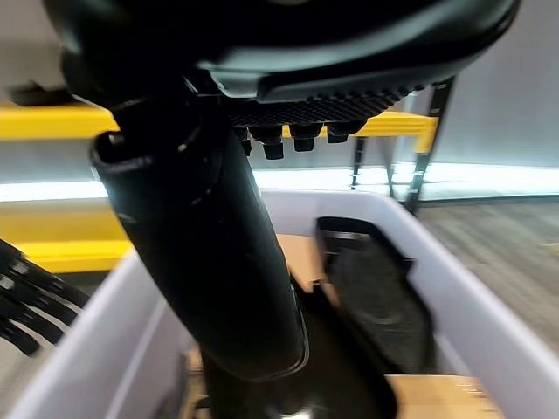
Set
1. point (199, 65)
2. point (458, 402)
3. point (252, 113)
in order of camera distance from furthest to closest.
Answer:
point (458, 402) > point (252, 113) > point (199, 65)

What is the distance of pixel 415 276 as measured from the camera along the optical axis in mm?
396

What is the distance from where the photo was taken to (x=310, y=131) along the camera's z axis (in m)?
0.12

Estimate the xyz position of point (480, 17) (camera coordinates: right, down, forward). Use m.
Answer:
(0.036, -0.035, 0.046)

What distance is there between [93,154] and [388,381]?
0.25 m

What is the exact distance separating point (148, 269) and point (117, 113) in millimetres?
37

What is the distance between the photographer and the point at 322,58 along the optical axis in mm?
50

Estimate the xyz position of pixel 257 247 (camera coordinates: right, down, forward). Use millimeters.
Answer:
(-5, 8, 68)

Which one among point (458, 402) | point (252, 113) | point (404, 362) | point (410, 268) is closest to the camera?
point (252, 113)

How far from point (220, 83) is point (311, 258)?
43.0 cm

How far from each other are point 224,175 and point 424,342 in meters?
0.35

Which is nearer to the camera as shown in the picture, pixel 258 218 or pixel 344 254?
pixel 258 218

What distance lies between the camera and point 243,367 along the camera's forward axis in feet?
0.29

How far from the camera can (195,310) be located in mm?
71

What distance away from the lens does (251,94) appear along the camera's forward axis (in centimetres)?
6.1

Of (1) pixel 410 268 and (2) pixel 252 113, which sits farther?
(1) pixel 410 268

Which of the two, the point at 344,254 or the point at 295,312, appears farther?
the point at 344,254

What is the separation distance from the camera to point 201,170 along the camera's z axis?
0.178ft

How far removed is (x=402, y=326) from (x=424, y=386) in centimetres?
9.0

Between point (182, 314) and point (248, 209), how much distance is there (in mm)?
36

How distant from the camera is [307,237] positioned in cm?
52.8

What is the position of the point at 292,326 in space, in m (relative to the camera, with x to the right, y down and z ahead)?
(0.005, 0.036, 0.086)

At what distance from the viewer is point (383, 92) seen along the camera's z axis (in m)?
0.06
